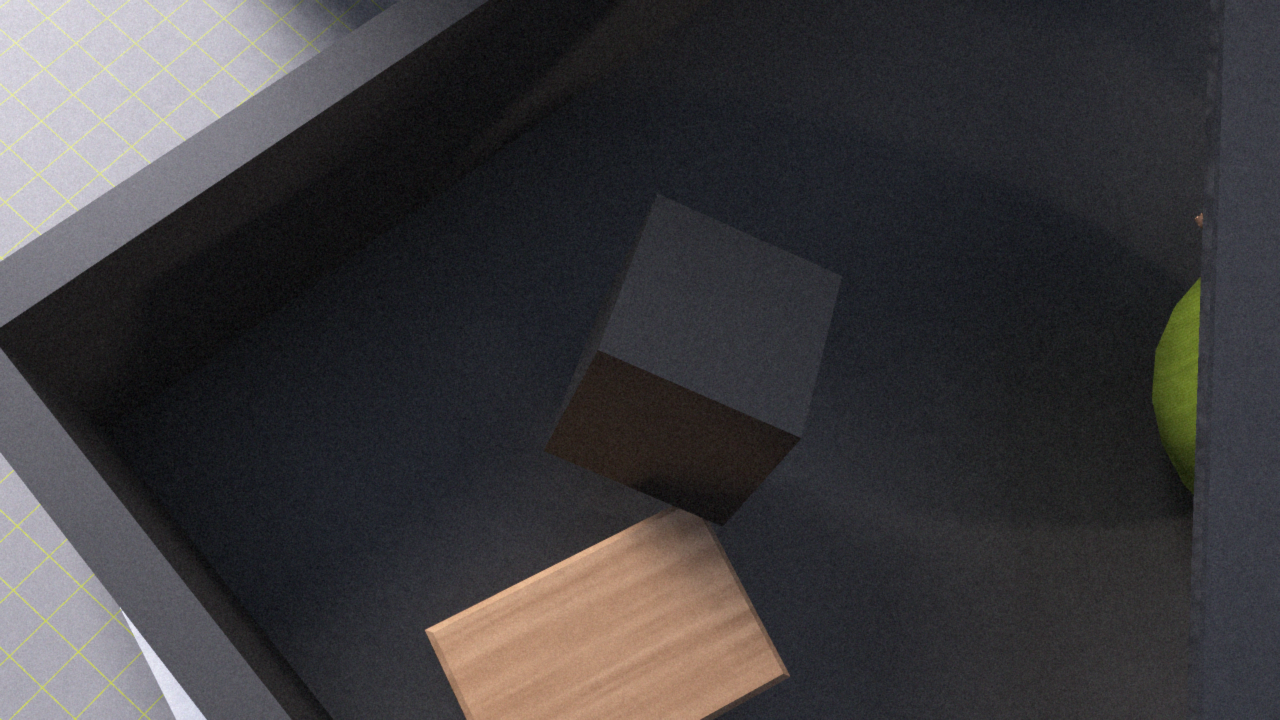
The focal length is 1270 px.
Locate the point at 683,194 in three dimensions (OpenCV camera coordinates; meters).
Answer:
(0.011, -0.041, 0.313)

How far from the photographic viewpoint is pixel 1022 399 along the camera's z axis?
30.9 cm

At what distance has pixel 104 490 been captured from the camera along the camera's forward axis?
0.206 m

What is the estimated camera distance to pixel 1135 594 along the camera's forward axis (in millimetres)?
299

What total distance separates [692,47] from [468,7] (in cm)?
9.8

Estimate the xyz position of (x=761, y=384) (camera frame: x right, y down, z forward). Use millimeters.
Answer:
(21, 4, 222)

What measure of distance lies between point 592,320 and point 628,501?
44 millimetres

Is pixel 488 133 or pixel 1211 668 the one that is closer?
pixel 1211 668

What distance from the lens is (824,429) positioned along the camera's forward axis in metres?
0.301

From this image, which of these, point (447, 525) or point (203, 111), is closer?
point (447, 525)

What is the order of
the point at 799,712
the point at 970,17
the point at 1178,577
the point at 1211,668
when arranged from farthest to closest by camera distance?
the point at 970,17 > the point at 1178,577 > the point at 799,712 > the point at 1211,668

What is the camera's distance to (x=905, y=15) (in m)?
0.336

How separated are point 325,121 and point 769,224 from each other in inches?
4.76

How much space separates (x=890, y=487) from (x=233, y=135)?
165 millimetres

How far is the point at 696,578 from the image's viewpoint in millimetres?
246

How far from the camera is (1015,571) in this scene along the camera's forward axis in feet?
0.974

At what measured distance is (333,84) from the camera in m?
0.231
